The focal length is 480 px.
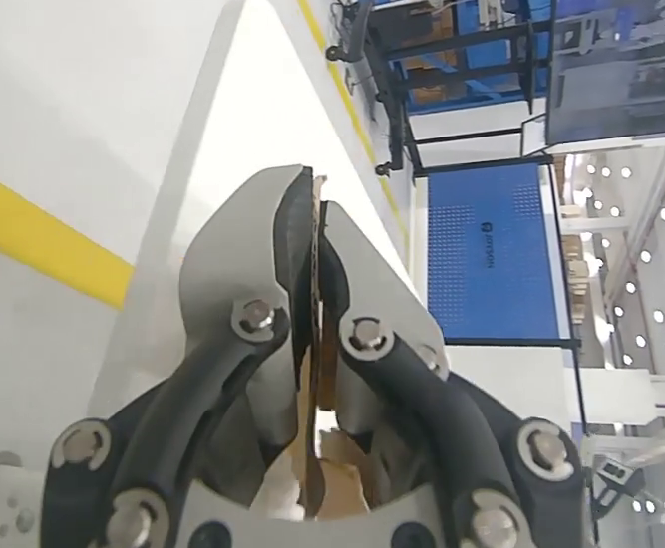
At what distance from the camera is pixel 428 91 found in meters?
3.288

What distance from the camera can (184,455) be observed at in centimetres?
7.0

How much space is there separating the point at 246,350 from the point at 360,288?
2.6 centimetres

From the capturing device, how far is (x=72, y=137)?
843mm

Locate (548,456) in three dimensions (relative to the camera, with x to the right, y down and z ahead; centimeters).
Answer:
(3.2, 2.7, 7.4)

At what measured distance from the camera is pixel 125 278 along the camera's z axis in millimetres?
978

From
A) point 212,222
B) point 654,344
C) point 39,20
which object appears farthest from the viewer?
point 654,344

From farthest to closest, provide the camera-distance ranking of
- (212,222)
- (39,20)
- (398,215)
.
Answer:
1. (398,215)
2. (39,20)
3. (212,222)

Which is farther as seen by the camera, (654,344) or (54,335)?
(654,344)

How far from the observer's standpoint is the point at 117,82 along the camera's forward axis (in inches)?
37.18

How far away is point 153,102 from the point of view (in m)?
1.051

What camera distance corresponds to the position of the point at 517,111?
10.756ft

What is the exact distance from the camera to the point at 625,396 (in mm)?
5206

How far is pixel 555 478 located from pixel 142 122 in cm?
111.0

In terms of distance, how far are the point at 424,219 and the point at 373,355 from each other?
4.047 meters

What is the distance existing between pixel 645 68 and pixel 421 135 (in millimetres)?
1649

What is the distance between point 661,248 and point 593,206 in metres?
1.253

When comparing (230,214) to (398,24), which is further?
(398,24)

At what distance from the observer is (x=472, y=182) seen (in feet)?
13.100

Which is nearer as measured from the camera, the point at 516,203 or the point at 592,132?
the point at 592,132

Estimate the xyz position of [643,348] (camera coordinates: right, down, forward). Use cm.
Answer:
(381.6, 91.0, 599.7)

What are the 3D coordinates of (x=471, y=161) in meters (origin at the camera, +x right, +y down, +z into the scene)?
(1.189, -0.957, 4.032)

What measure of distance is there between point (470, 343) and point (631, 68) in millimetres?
2027
